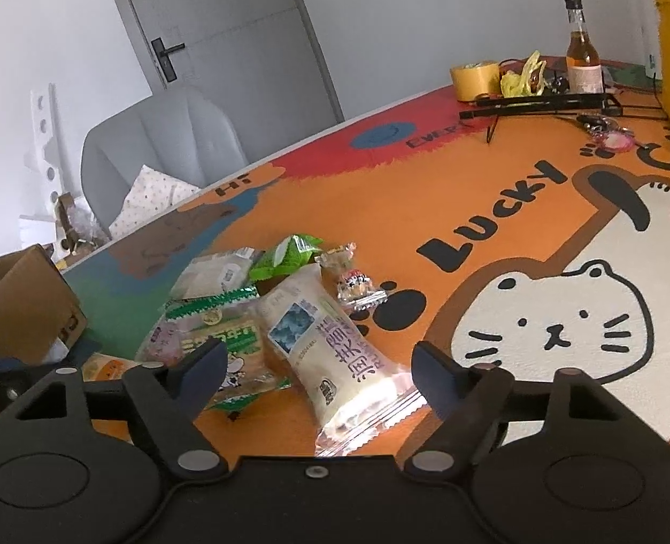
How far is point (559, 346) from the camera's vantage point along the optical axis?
0.623ft

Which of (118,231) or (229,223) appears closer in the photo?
(229,223)

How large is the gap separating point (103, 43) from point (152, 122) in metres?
0.939

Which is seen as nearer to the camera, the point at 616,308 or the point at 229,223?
the point at 616,308

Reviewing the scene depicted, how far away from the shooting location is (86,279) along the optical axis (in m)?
0.462

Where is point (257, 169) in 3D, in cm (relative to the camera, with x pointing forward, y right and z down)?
(58.0, -11.6, -15.4)

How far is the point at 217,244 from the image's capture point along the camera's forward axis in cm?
41.3

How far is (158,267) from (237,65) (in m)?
1.734

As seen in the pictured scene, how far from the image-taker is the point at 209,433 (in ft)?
0.701

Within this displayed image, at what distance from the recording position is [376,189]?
0.402 meters

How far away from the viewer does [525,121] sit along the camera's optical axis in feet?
1.425

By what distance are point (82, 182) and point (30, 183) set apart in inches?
40.81

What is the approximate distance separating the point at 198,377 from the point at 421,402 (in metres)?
0.118

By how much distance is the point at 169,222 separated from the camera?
0.522 m

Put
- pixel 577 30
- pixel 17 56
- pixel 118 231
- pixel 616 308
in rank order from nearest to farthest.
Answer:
pixel 616 308
pixel 577 30
pixel 118 231
pixel 17 56

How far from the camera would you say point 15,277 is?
270 mm

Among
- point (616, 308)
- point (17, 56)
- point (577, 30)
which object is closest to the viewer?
point (616, 308)

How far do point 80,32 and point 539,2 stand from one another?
1895mm

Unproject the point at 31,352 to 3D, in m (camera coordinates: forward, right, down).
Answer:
(0.271, -0.264, 0.076)

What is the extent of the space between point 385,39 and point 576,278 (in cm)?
143.7

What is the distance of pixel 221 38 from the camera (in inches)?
66.12

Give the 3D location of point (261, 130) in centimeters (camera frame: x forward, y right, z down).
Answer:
(198.5, -38.2, -74.4)

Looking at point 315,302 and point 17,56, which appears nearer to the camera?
point 315,302
